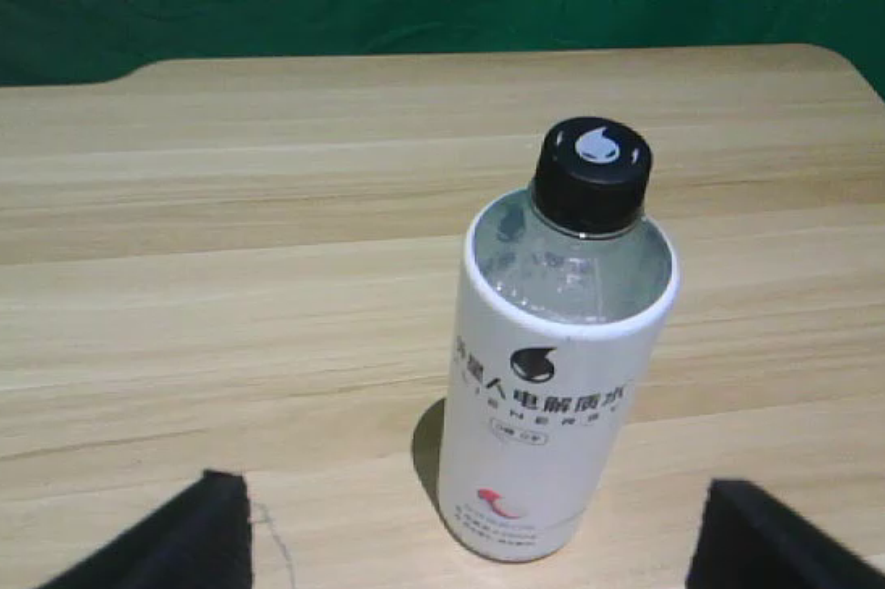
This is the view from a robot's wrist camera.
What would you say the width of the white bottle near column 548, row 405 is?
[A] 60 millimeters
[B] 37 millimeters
A
